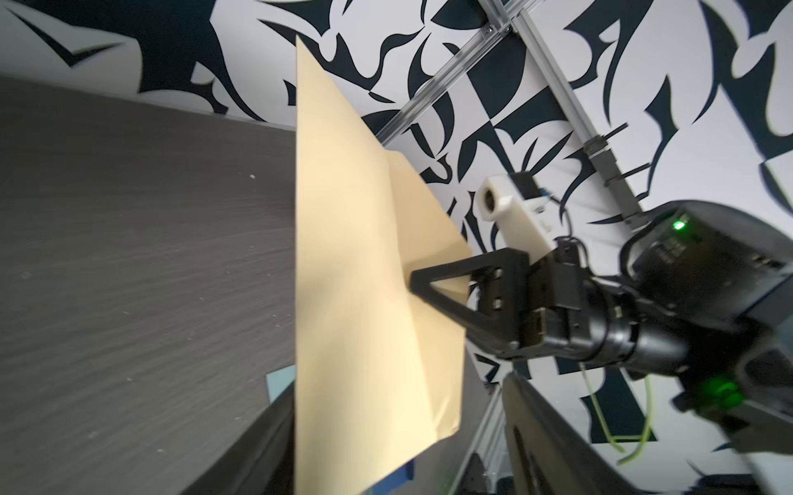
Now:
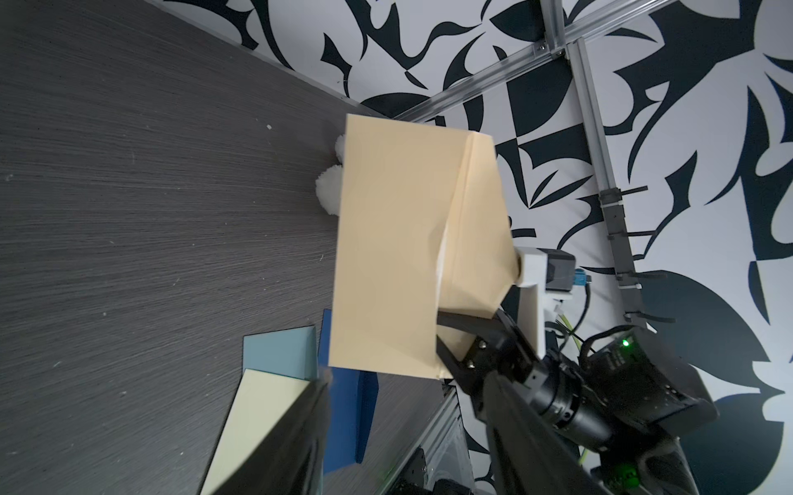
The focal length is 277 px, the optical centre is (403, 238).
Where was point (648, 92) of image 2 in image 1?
[602, 36]
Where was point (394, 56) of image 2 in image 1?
[354, 81]
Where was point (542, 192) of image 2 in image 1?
[529, 162]
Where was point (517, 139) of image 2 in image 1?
[491, 121]
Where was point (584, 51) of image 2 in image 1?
[529, 20]
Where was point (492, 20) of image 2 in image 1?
[433, 20]
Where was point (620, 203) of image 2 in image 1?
[607, 148]
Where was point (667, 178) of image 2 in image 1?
[647, 110]
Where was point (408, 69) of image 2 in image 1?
[370, 90]
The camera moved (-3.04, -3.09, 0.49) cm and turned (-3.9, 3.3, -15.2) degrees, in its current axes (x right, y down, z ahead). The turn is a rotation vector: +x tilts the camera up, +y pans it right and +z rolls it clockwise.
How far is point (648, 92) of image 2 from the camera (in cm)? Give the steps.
Match in image 1: (602, 36)
Lens distortion: small, but non-square pixels can throw off triangulation
Estimated depth ≈ 54.0 cm
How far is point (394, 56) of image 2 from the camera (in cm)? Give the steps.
Match in image 1: (354, 81)
Lens distortion: small, but non-square pixels can throw off triangulation
Estimated depth ≈ 57.0 cm
